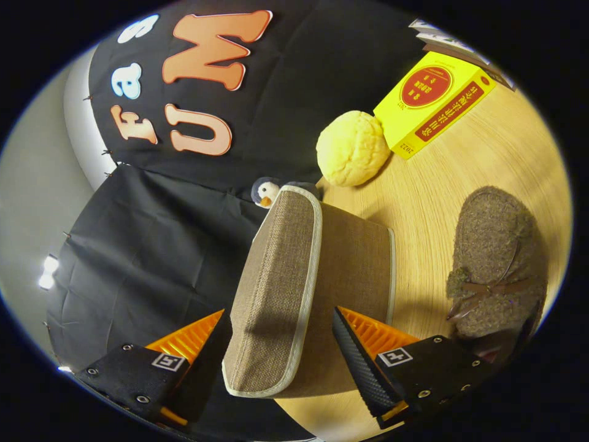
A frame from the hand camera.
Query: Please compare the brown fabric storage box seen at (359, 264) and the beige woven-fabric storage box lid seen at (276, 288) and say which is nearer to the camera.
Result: the beige woven-fabric storage box lid
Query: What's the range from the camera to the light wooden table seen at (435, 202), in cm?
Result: 21.1 cm
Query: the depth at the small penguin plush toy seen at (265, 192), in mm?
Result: 552 mm
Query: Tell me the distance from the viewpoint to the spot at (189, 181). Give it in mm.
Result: 1070 mm
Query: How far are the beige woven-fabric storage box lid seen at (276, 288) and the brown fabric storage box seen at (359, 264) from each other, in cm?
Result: 10.6 cm
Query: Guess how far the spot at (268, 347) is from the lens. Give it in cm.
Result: 12.0 cm
